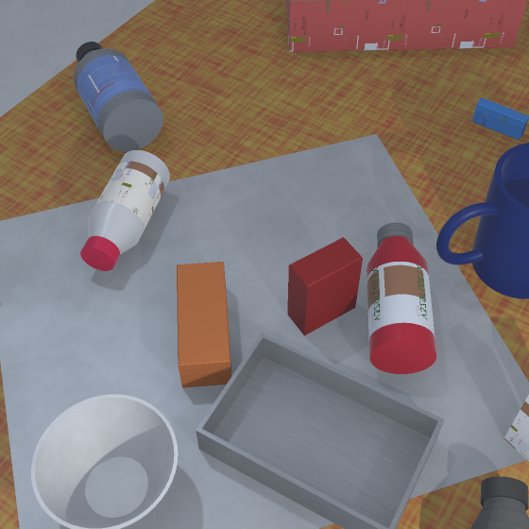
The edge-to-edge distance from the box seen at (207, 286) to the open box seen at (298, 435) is 0.7cm.
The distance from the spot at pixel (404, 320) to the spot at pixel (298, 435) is 11.5cm.
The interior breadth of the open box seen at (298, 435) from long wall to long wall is 8.6cm.
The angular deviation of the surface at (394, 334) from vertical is 68°.
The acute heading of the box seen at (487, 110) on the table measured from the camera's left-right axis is 34°.
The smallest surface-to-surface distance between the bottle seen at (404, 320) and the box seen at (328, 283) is 0.8cm.
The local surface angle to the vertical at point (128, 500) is 90°.
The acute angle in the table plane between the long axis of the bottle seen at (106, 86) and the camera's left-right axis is 63°.
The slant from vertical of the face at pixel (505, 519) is 63°.
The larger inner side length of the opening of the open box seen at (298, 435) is 14.1cm.
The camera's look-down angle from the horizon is 52°.
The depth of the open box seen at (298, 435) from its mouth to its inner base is 2.8cm.
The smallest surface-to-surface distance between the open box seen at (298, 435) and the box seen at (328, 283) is 3.1cm.
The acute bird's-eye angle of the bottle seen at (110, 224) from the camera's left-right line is 74°.
